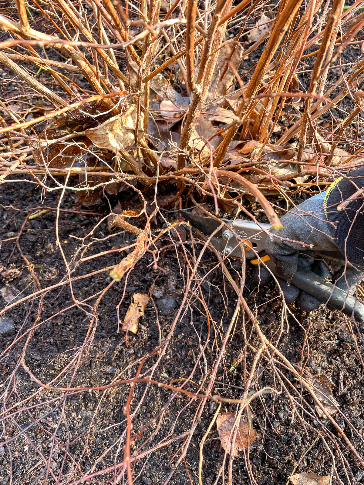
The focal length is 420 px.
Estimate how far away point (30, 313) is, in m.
0.468
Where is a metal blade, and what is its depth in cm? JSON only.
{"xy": [202, 222], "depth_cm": 46.8}
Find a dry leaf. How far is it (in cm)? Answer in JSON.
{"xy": [118, 131], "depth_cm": 39.5}
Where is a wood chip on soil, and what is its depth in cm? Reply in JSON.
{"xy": [135, 312], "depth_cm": 46.8}
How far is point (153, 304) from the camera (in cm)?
47.5
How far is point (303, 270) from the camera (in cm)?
45.6
